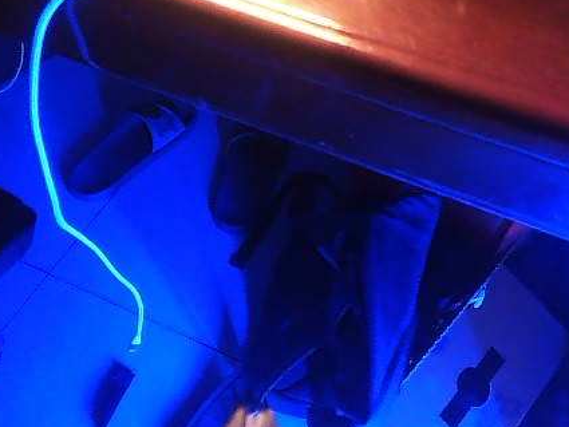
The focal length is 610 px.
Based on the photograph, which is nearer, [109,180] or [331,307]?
[331,307]

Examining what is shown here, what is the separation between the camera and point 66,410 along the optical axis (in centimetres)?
97.5

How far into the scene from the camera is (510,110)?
0.233 m

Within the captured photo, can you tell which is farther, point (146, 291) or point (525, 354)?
point (146, 291)

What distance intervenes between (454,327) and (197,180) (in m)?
0.623

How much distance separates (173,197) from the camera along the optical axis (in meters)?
1.201

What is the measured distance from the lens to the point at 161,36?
0.915 ft

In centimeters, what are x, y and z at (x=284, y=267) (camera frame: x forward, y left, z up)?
(97.7, 0.0, -8.5)

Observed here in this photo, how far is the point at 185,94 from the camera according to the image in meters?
0.302

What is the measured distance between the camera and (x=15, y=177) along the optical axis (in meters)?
1.183

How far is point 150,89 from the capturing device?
1.027 ft

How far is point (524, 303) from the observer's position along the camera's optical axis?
2.705 ft

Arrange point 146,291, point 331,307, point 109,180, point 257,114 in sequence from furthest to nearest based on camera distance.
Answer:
1. point 109,180
2. point 146,291
3. point 331,307
4. point 257,114

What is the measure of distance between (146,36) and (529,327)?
697 millimetres

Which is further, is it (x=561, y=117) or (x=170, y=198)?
(x=170, y=198)

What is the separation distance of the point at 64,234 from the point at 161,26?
3.085ft

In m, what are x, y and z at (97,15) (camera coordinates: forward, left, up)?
(0.286, 0.088, 0.093)

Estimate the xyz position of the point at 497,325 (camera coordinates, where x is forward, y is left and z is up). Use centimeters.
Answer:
(80.7, -28.3, -14.9)

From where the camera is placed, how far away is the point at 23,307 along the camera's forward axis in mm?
1059

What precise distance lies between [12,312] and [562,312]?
860mm

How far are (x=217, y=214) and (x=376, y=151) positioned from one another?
0.905 metres

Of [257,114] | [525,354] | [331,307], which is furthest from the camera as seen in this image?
[525,354]

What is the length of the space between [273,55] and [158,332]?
857 mm
